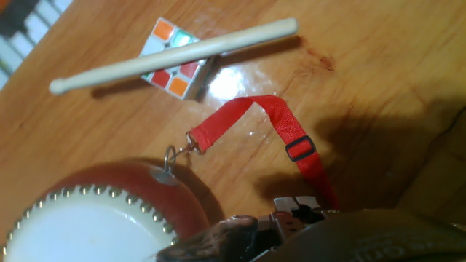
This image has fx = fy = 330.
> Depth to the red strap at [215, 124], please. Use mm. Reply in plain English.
Seen from the camera, the red strap at [215, 124] lies at a depth of 355 mm.
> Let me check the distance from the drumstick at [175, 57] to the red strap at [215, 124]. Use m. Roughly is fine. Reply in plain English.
From the drumstick at [175, 57] to the red strap at [215, 124] it is 0.09 m.
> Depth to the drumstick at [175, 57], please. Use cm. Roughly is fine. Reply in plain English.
The camera is separated from the drumstick at [175, 57] by 29 cm.
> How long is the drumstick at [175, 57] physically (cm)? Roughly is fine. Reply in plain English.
Along its longest axis, the drumstick at [175, 57] measures 23 cm.
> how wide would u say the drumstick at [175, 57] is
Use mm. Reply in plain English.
The width of the drumstick at [175, 57] is 15 mm.
